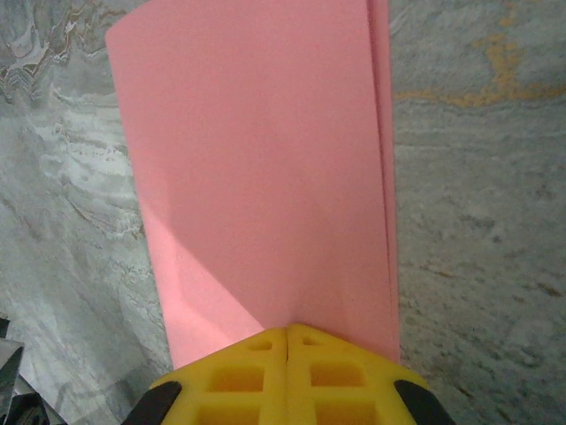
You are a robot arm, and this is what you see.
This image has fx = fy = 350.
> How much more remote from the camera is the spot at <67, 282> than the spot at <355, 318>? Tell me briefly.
by 0.137 meters
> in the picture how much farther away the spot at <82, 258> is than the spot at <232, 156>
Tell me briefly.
Approximately 0.095 meters.
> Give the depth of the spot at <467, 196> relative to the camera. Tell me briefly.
I'd say 0.060 meters.
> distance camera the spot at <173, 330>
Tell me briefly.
Somewhere near 0.137 meters.
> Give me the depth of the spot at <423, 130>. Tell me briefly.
Roughly 0.062 meters from the viewpoint.
